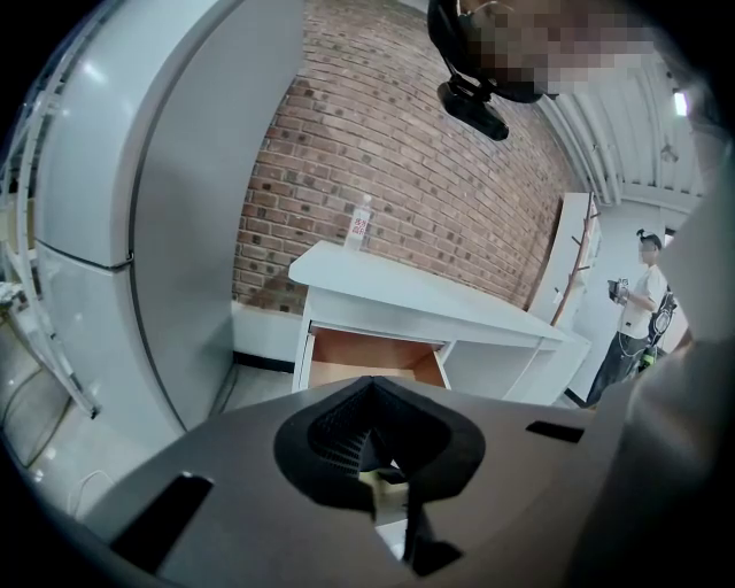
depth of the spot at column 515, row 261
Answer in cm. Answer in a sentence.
Measured from the camera, the spot at column 515, row 261 is 104.8 centimeters away.

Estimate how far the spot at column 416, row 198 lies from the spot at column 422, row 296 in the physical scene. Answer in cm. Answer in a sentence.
The straight-line distance between the spot at column 422, row 296 and the spot at column 416, row 198 is 66.2 centimeters.

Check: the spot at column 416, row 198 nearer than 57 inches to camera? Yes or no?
yes

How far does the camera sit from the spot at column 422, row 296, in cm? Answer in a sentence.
The estimated depth of the spot at column 422, row 296 from the camera is 29.6 centimeters.

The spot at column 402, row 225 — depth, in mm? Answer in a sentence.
The z-distance from the camera to the spot at column 402, row 225 is 785 millimeters.

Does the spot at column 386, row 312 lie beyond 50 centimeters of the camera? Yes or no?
no

